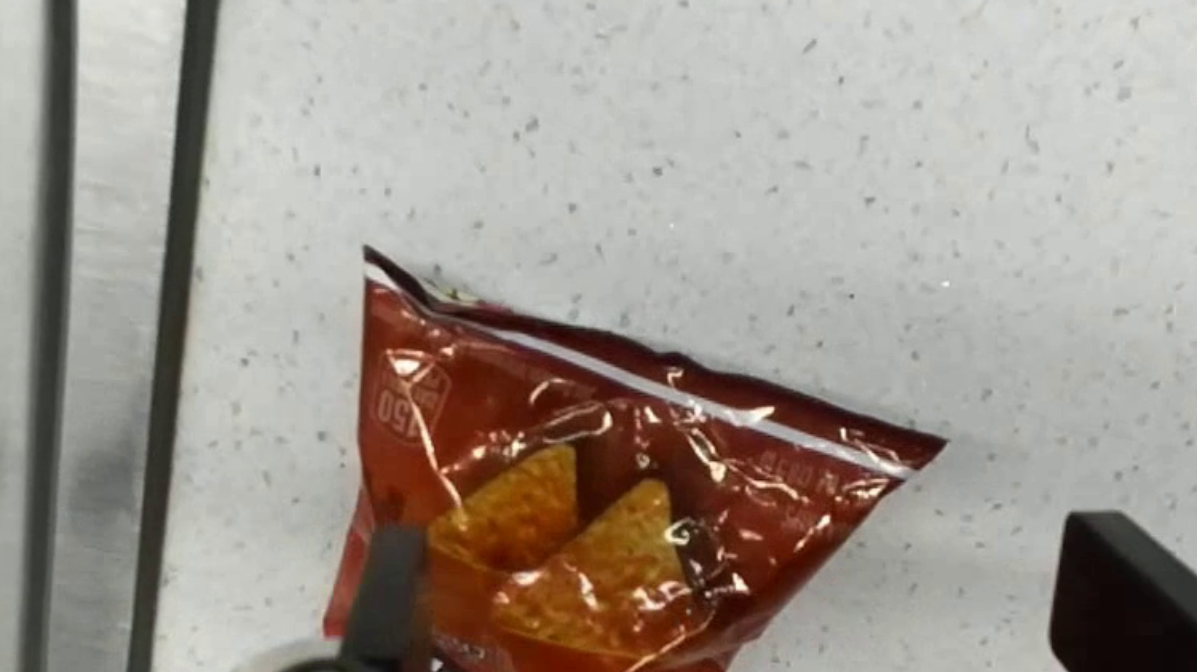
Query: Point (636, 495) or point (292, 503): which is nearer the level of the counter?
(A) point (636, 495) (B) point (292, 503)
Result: B
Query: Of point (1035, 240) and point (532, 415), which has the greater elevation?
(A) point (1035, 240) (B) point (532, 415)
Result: B
